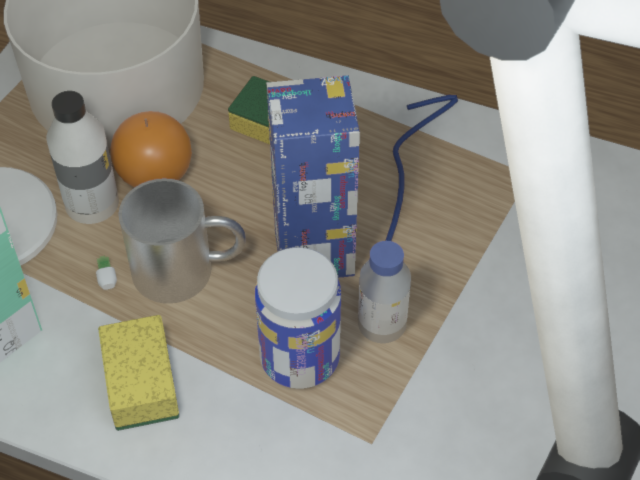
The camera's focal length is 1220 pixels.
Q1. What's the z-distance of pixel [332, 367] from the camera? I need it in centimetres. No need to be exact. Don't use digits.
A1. One hundred twelve centimetres.

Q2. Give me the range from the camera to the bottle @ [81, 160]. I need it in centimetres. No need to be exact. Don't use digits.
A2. One hundred sixteen centimetres.

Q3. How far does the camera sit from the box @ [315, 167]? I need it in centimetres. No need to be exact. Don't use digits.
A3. One hundred six centimetres.

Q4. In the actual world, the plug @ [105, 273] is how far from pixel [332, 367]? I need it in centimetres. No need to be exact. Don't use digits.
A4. Twenty-four centimetres.

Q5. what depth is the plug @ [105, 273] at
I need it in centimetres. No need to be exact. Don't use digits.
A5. One hundred nineteen centimetres.

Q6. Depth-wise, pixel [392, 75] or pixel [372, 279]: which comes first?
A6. Pixel [372, 279].

